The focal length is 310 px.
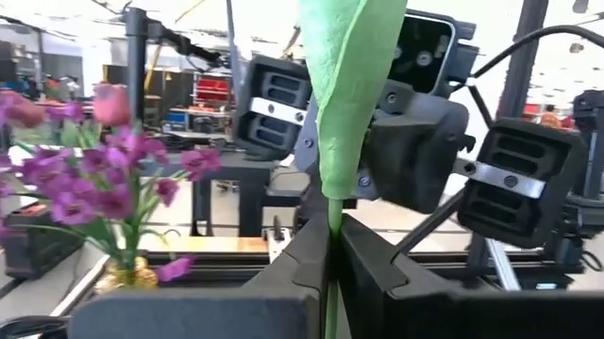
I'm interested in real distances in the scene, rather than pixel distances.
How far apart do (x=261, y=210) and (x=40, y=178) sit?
0.671 m

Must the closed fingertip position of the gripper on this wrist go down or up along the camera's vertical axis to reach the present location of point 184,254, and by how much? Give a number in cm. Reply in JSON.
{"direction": "down", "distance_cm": 14.2}

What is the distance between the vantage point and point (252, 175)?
2.932 feet

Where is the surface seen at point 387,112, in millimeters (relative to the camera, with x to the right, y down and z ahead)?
(48, -35, 178)

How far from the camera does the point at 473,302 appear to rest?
34mm

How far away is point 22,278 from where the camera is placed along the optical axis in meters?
1.756

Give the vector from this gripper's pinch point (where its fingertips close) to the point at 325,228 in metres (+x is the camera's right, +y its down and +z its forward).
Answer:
(-0.004, -0.003, -0.020)

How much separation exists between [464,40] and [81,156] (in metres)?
0.329

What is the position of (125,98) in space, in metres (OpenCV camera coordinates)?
(-0.188, -0.078, 0.318)

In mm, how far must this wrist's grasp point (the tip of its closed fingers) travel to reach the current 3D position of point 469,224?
101

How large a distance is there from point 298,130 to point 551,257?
798 mm

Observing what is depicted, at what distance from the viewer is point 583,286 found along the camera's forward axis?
66.0cm

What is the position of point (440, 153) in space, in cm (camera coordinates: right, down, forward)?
(6.9, -1.0, 15.5)

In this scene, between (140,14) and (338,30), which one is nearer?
(338,30)

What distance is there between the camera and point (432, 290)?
0.180ft

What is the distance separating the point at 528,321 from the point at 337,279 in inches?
2.50

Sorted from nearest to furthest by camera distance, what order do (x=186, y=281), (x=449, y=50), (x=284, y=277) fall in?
(x=284, y=277)
(x=449, y=50)
(x=186, y=281)

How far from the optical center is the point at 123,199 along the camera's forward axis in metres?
0.287

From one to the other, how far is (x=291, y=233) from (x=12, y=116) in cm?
52.3

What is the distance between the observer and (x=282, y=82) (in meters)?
0.197

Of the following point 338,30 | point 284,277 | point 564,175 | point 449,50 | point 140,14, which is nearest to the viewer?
point 284,277

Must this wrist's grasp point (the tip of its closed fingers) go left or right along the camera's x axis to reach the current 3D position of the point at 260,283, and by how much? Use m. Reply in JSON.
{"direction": "left", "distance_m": 0.019}

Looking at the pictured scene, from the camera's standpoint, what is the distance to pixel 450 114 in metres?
0.152

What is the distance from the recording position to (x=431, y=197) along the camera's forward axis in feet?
0.518

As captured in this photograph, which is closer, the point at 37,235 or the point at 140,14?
the point at 140,14

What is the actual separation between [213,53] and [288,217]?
2.327 feet

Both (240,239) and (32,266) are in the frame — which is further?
(32,266)
